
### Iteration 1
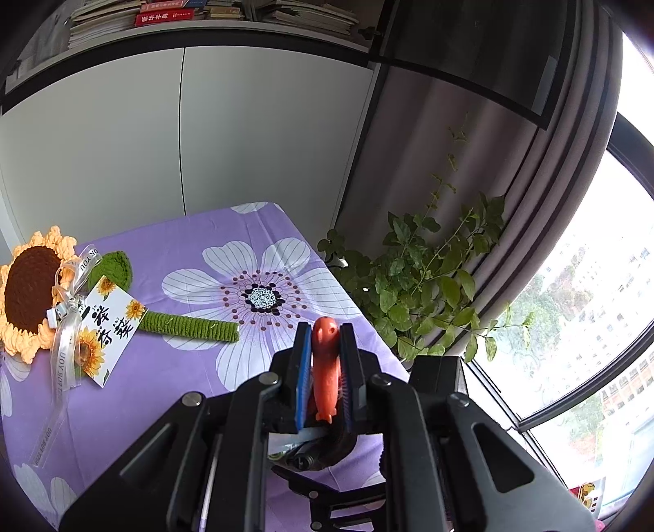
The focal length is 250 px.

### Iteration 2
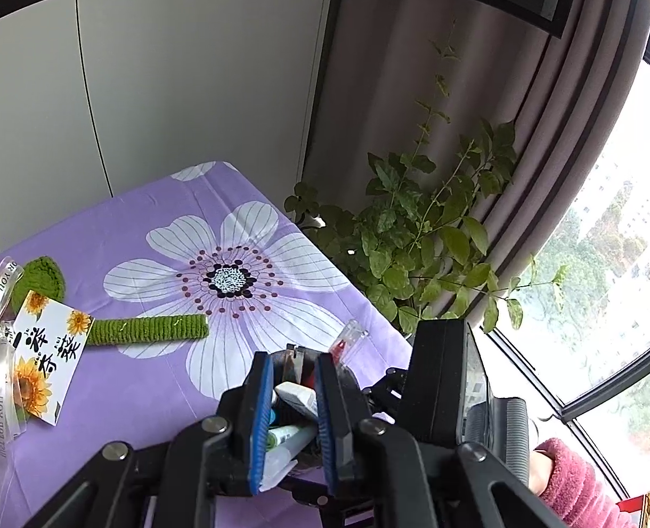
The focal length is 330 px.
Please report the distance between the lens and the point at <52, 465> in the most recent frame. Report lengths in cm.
16
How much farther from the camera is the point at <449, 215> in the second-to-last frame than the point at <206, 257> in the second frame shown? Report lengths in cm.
24
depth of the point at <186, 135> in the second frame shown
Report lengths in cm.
62
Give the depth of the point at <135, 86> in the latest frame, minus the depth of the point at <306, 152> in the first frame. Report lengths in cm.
-22
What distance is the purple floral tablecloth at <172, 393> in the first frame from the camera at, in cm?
20
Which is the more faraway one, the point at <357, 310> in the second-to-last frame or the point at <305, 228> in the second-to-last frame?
point at <305, 228> in the second-to-last frame
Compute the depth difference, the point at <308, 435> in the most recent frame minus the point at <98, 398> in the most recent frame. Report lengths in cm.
-10
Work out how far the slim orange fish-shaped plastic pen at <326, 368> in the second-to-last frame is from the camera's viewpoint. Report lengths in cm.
11
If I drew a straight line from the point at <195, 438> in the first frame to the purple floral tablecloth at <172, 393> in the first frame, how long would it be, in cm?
21
